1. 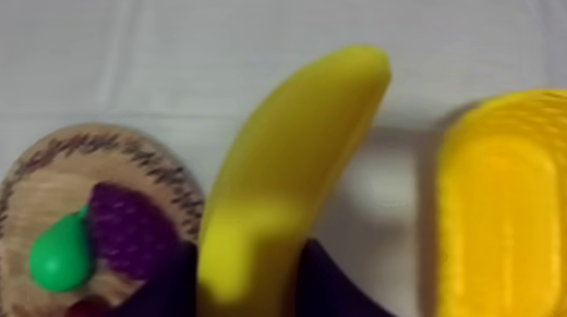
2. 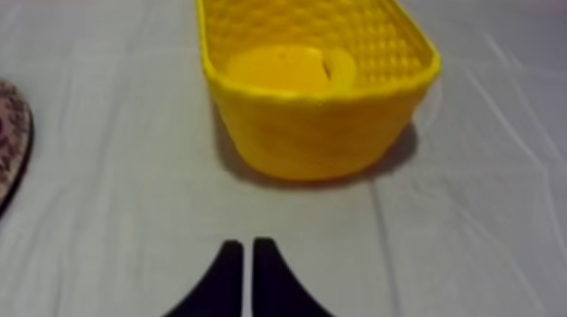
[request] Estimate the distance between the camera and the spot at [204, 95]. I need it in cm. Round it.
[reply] 41
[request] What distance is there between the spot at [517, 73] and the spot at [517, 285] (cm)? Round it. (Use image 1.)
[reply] 21
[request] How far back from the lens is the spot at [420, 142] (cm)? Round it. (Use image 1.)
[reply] 37
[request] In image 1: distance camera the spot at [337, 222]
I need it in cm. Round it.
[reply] 37
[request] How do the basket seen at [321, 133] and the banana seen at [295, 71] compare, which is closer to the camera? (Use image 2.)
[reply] basket
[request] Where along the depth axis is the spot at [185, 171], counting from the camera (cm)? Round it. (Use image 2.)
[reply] 35
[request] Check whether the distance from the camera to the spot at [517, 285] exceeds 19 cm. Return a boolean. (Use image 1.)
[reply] true
